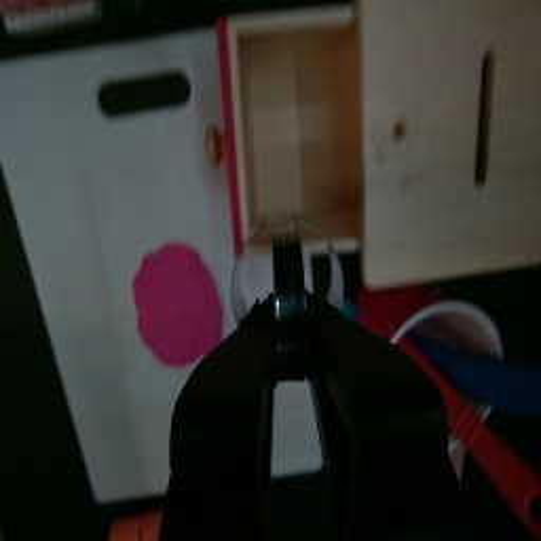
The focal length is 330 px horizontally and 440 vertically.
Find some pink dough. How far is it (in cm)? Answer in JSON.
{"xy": [178, 299], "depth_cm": 33.4}
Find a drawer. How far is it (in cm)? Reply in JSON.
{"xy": [411, 132], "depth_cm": 19.7}
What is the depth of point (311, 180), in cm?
30.7
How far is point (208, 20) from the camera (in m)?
0.278
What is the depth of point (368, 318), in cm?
29.0
